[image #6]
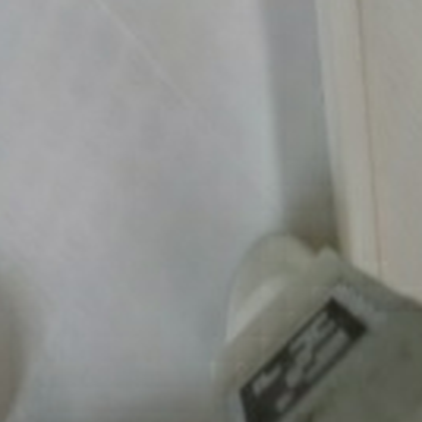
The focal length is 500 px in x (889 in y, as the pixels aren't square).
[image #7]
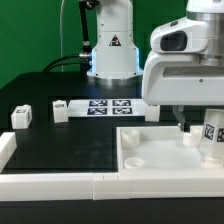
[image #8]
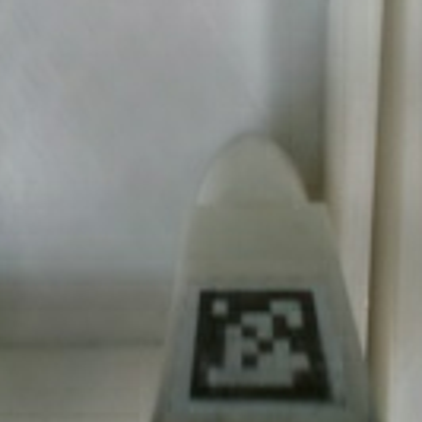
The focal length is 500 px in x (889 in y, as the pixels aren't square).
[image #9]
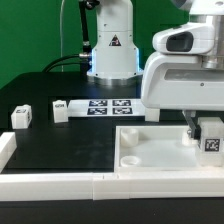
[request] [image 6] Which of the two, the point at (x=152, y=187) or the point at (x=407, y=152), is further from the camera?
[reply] point at (x=152, y=187)
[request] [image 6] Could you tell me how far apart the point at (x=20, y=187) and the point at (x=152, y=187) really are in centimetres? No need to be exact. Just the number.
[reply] 4
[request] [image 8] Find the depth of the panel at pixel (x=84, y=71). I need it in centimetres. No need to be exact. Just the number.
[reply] 13
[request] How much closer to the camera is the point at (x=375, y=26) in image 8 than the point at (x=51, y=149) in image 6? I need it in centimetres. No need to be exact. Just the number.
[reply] 5
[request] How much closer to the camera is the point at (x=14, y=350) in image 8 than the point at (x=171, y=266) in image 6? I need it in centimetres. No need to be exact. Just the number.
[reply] 2
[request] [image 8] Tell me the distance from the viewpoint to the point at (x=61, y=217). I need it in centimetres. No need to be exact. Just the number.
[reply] 14
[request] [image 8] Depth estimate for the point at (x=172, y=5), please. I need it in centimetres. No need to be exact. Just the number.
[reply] 13
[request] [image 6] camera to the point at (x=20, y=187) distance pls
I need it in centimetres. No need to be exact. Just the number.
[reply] 16
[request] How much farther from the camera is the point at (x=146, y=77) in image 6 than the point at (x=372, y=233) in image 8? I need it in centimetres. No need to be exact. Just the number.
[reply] 3
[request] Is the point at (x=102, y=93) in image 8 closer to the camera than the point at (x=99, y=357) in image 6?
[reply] yes
